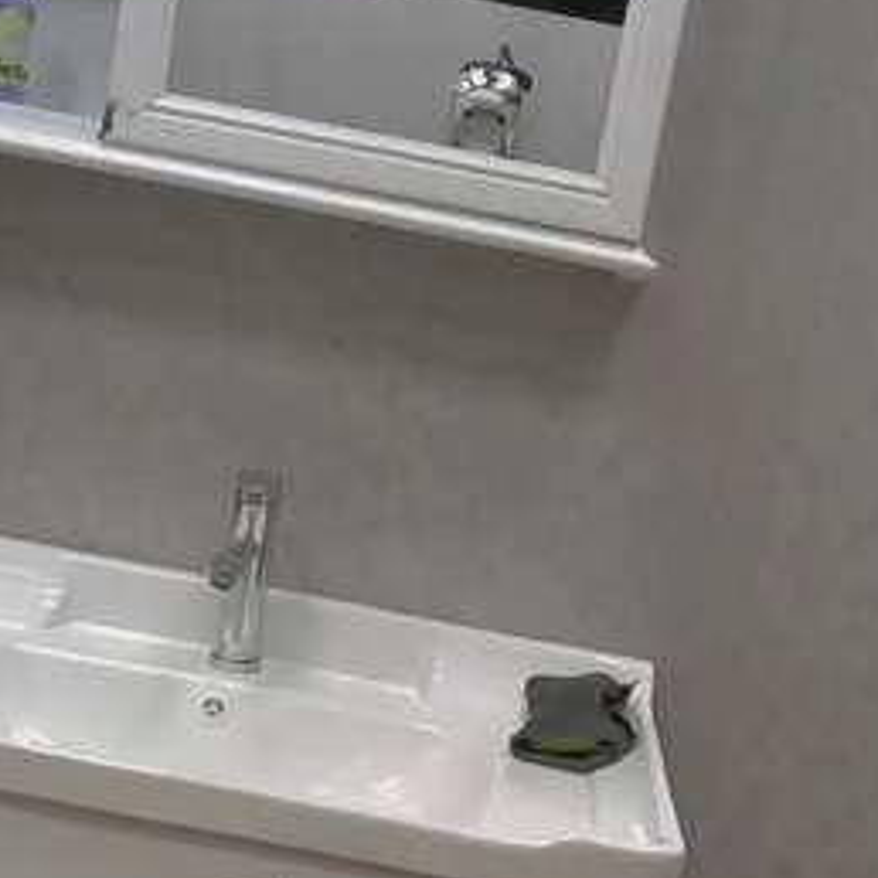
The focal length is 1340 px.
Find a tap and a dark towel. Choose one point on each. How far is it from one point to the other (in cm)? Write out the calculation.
Tap: pixel (243, 566), depth ≈ 113.2 cm
Dark towel: pixel (576, 729), depth ≈ 106.1 cm
Difference across the image ≈ 30.9 cm
Depth difference = 113.2 − 106.1 = 7.1 cm
Total distance = √(difference across the image² + depth difference²) = √(30.9² + 7.1²) = 31.7 cm
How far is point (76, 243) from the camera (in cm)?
117.5
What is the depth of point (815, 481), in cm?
116.6
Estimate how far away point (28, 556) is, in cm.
121.1
